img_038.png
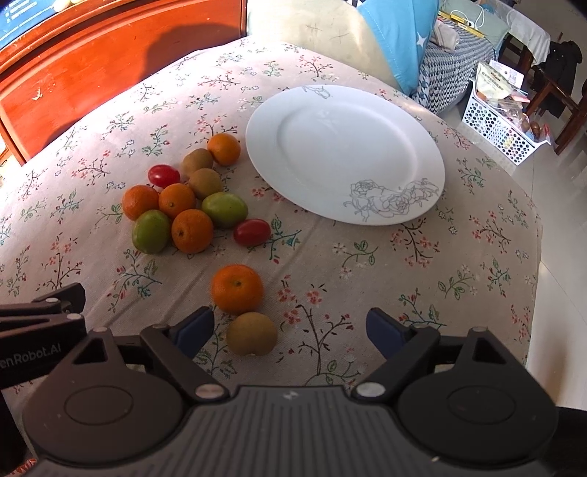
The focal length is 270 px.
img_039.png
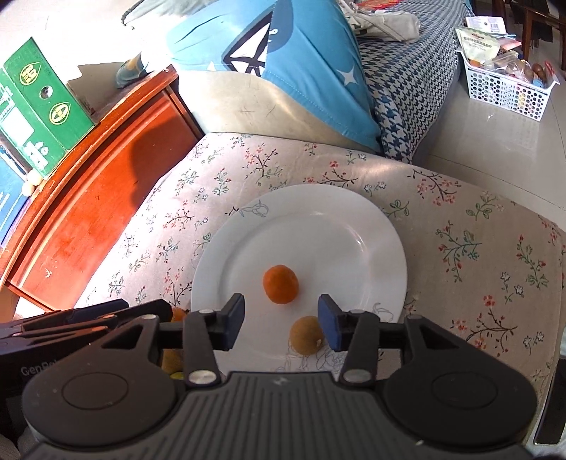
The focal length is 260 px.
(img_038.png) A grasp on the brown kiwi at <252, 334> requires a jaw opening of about 3.0 cm.
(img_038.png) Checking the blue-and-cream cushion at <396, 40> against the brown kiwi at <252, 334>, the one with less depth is the brown kiwi.
